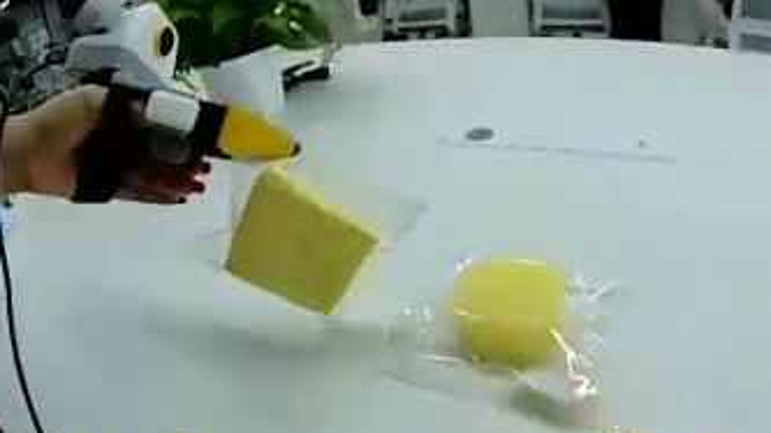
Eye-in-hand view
(1) if the fingers only open to 3 cm, is the yellow silicone block @ [297, 246] narrow enough for them? Return a boolean.
Solution: false
(2) left or right: which way should the potted plant move to be centred horizontally in the shot?
Solution: right
(3) With the yellow silicone block @ [297, 246] as the fixed target, is the potted plant moved down or up in the image?
Solution: down
(4) The yellow silicone block @ [297, 246] stays put; to reach it, must the potted plant move farther from the camera or closer to it?
Solution: closer
